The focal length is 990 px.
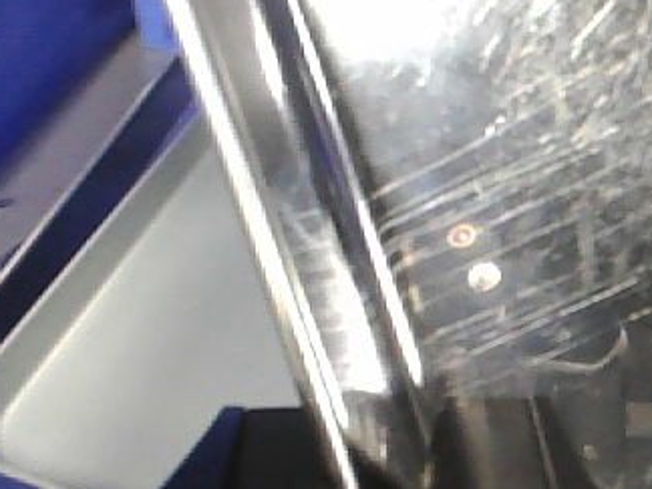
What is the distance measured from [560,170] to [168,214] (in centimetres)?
35.2

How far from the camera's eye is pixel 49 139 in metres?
0.50

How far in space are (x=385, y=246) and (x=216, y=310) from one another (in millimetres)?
295

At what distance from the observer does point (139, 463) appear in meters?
0.37

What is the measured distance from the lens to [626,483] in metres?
0.14

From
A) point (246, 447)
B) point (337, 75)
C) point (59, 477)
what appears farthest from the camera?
point (59, 477)

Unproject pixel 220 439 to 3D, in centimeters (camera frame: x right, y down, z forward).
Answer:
(-1.1, 2.0, 10.4)

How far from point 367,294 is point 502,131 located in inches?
1.05

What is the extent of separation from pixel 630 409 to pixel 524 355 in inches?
0.59

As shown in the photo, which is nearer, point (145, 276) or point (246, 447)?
point (246, 447)

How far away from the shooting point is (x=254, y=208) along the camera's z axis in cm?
11.0

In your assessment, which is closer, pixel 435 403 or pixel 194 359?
pixel 435 403

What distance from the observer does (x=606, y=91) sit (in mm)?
118

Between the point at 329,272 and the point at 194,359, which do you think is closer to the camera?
the point at 329,272

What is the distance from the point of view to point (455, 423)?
0.10m

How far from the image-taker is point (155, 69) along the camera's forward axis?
21.83 inches

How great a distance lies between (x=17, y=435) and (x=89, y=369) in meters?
0.04

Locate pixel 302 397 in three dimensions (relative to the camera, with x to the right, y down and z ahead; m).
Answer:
(-0.003, 0.016, 0.110)

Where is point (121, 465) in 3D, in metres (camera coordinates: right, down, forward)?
(-0.073, 0.079, 0.369)

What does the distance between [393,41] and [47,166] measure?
388mm

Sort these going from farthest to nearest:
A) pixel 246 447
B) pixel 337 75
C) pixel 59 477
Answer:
pixel 59 477, pixel 337 75, pixel 246 447

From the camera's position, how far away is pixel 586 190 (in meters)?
0.12

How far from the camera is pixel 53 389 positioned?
39.3cm
